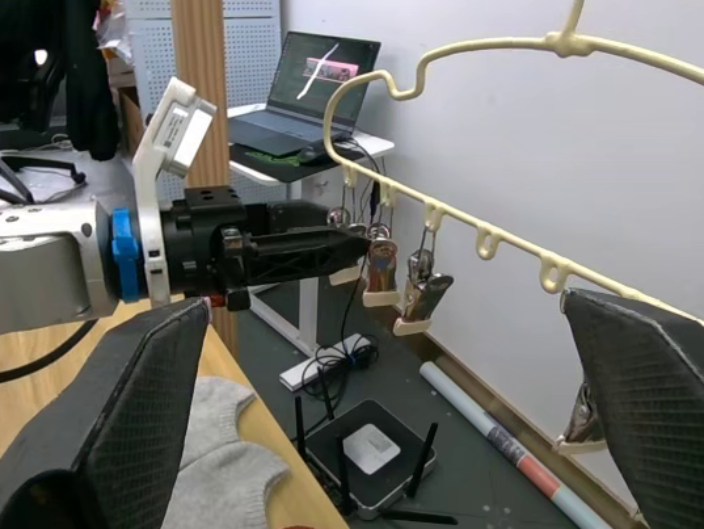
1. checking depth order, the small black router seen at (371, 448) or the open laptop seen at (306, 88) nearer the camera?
the small black router
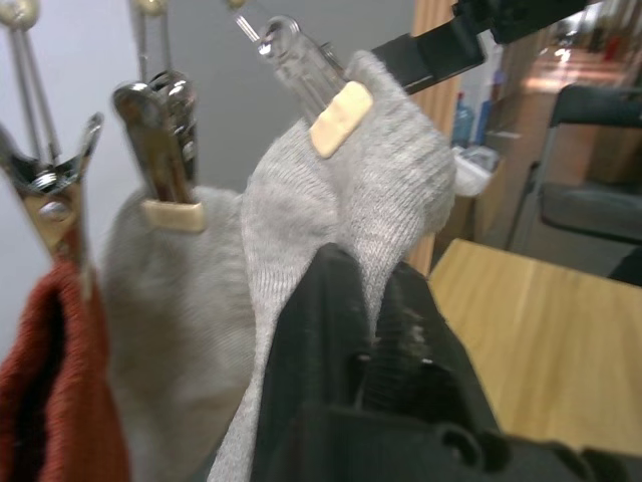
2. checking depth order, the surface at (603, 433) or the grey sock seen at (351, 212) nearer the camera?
the grey sock seen at (351, 212)
